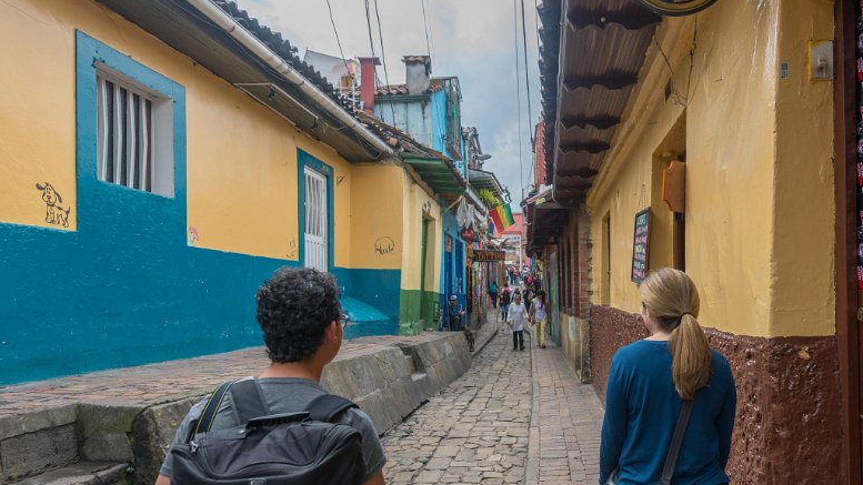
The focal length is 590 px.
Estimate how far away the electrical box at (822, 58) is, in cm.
225.8
